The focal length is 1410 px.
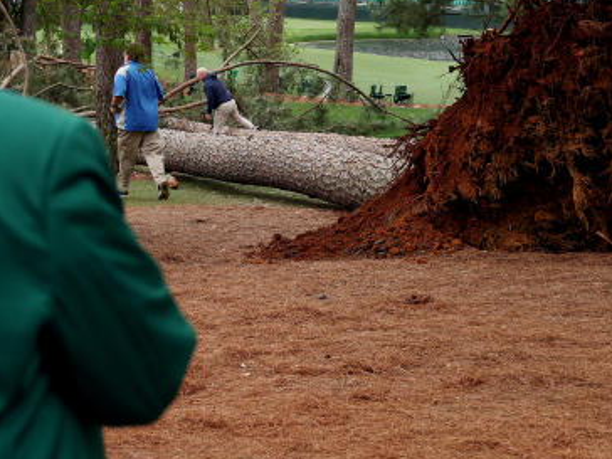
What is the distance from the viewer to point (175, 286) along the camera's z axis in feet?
34.6

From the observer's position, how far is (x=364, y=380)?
7.54 metres

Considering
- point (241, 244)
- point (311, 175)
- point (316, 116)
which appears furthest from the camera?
point (316, 116)

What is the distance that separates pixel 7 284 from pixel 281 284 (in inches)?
338

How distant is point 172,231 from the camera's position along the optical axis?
46.7 feet

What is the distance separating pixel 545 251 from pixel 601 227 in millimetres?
499

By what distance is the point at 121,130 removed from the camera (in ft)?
55.2

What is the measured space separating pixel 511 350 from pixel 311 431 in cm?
198

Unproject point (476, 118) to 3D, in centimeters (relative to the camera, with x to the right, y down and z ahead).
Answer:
(143, -93, 1185)

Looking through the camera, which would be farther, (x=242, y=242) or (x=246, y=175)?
(x=246, y=175)

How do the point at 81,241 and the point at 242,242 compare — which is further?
the point at 242,242

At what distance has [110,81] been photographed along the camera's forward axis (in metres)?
19.3

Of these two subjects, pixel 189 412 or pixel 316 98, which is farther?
pixel 316 98

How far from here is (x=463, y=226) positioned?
1221 centimetres

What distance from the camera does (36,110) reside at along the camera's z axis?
1.92m

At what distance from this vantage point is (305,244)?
12.6 meters

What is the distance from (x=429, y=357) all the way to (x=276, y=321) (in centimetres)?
133

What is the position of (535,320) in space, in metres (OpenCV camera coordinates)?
(1.45, 0.57, 9.07)

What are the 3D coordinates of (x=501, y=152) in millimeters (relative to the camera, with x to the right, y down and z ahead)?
(1613, -641, 11687)

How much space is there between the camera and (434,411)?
6.92 metres

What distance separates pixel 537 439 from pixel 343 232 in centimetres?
634

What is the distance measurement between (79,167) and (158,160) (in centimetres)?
1551

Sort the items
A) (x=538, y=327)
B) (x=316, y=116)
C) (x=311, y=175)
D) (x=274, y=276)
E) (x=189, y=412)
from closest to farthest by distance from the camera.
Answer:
(x=189, y=412)
(x=538, y=327)
(x=274, y=276)
(x=311, y=175)
(x=316, y=116)
